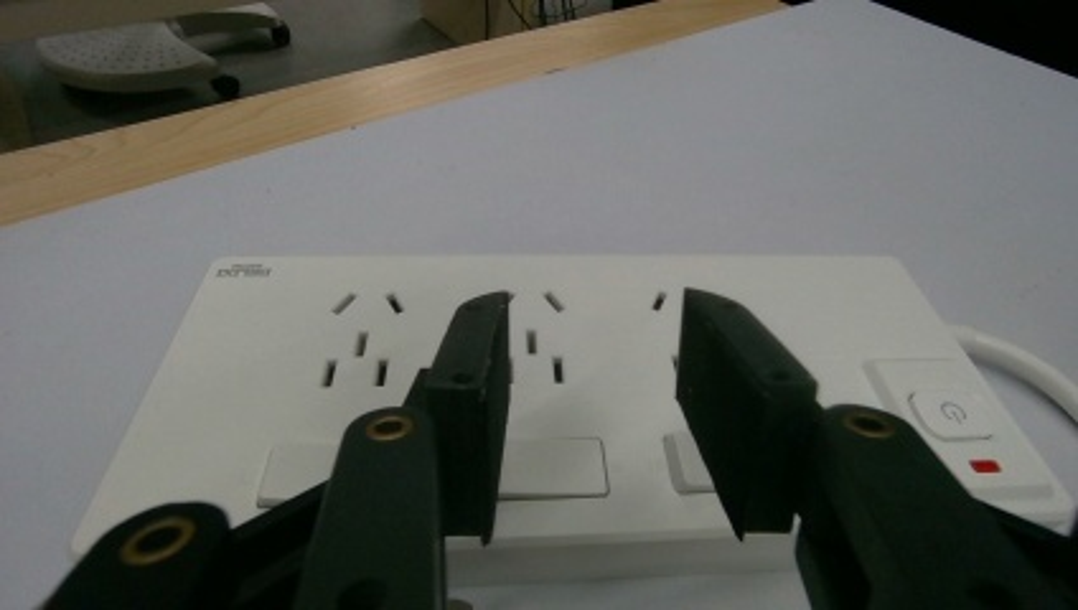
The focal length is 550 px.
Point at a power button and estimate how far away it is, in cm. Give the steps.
Location: (952, 413)
Endpoints: (916, 414), (985, 414)
Size in the image = 985 − 916 = 69 px
Actual size ≈ 1.8 cm
Distance = focal length × actual size / size in the image = 550 × 1.8 / 69 = 14.3 cm
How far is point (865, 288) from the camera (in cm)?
16.4
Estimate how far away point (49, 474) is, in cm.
13.9
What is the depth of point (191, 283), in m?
0.185
